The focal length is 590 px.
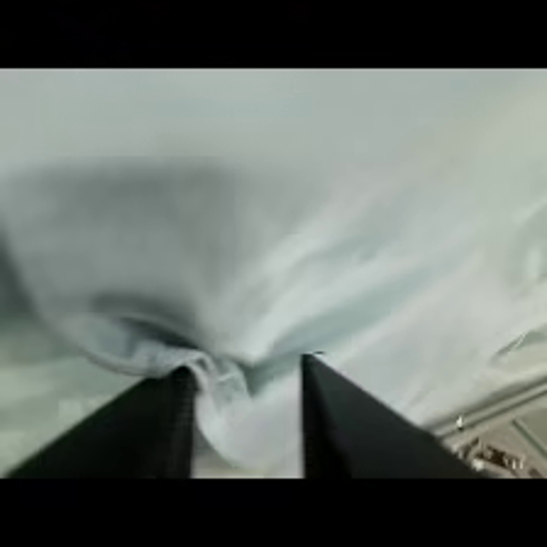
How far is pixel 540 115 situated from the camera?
0.192 metres

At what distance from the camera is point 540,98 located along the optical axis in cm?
18.6

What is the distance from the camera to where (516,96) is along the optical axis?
0.179 m

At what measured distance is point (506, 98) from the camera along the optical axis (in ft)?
0.583

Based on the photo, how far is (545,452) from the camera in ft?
1.280

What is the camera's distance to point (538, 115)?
0.191 m

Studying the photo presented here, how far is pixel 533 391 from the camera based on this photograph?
385 millimetres
